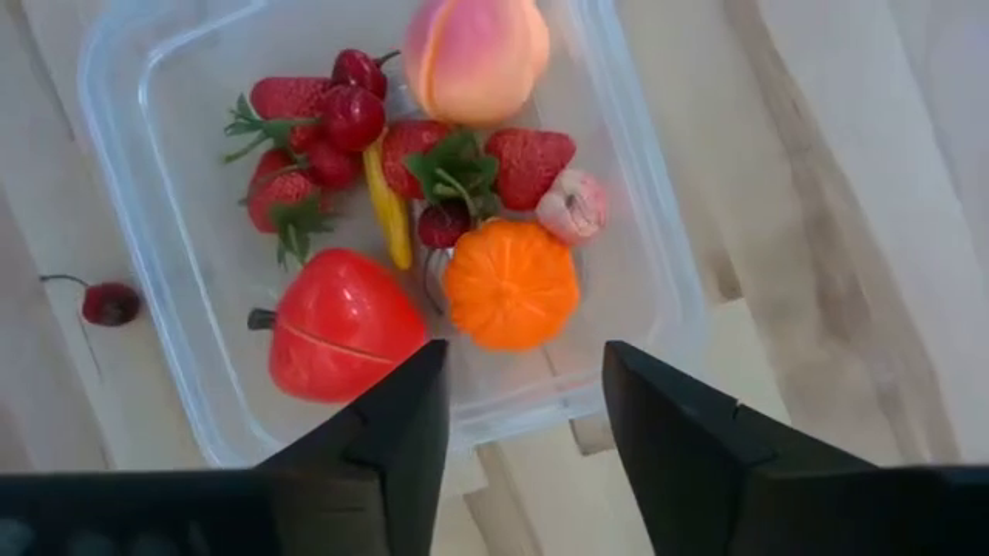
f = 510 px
Find the depth of the red fruit.
1. 17.6 centimetres 2. 25.3 centimetres 3. 12.3 centimetres 4. 8.6 centimetres
Answer: 1. 17.6 centimetres
Gripper pointing at the red fruit with under 4 centimetres of offset from its axis?
1. Yes 2. No
Answer: 2. No
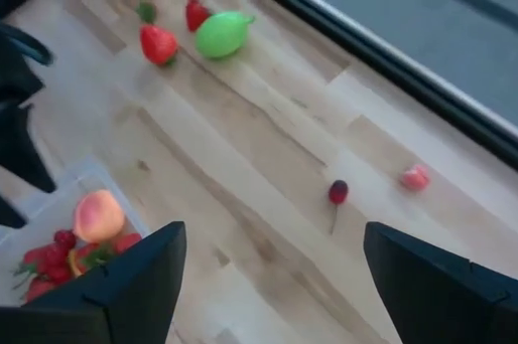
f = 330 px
Find the depth of the dark cherry located at 338,191.
1. 33.3 centimetres 2. 17.3 centimetres
Answer: 1. 33.3 centimetres
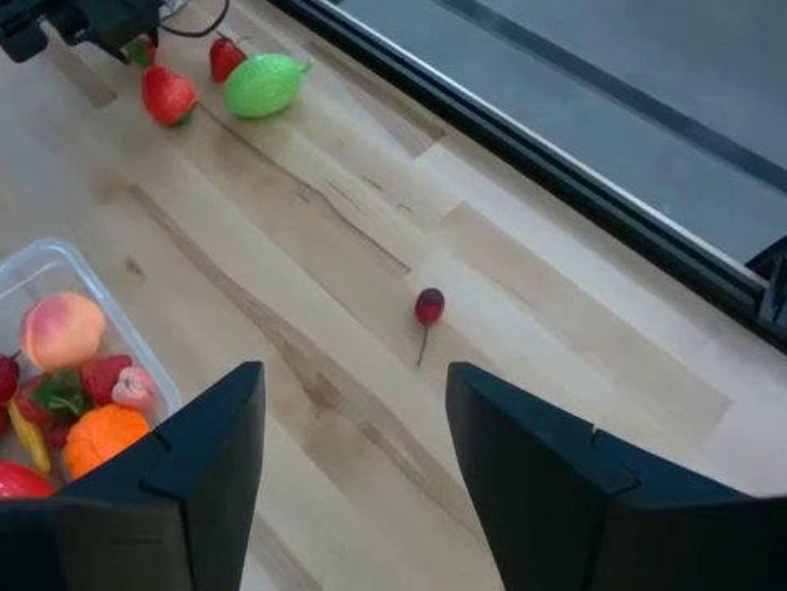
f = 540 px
Find the depth of the black frame rail located at 536,164.
1. 22.5 centimetres 2. 41.5 centimetres
Answer: 2. 41.5 centimetres
